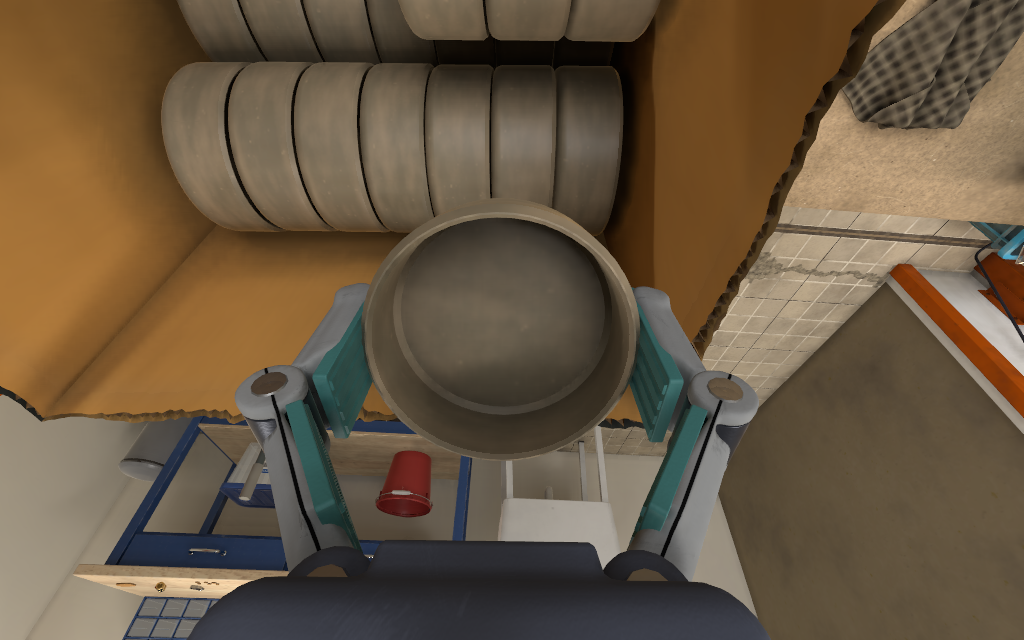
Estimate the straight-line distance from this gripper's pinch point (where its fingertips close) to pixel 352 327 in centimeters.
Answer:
4.7

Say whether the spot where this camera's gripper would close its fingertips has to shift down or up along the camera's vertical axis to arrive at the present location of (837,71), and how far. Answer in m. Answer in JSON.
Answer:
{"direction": "up", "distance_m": 0.065}

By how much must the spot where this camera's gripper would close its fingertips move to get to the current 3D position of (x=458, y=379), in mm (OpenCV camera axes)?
(-17, 20, 15)

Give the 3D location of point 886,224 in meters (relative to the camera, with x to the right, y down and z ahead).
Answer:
(1.288, -0.329, 1.405)

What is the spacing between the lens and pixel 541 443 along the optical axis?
0.134 metres

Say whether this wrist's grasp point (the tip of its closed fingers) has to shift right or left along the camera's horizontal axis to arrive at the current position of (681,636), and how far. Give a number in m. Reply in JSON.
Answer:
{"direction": "right", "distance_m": 0.022}

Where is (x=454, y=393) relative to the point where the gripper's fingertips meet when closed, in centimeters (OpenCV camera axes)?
(-1.8, 2.6, 1.7)

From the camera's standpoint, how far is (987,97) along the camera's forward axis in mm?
422

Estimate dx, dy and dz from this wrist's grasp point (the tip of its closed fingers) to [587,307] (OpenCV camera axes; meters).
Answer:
(0.029, -0.006, 0.005)

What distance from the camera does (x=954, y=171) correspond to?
18.96 inches

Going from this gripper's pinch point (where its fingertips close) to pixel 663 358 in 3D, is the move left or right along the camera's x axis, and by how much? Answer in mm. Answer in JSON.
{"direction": "right", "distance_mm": 42}

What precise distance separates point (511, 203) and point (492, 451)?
0.079 meters

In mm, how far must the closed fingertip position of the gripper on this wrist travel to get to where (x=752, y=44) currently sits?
130

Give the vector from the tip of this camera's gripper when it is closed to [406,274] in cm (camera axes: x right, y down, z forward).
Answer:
(-3.2, -1.7, 0.1)

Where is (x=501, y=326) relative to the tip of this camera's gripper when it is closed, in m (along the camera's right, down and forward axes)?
(0.000, 0.000, 0.008)

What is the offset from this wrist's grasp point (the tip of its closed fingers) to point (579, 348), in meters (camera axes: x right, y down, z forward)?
(0.027, 0.008, 0.010)

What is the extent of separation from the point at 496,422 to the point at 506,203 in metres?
0.080

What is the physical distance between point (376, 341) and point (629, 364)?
0.076 metres

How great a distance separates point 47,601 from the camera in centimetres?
198.9

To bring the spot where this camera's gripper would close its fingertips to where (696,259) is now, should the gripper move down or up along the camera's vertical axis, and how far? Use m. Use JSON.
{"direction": "up", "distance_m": 0.029}
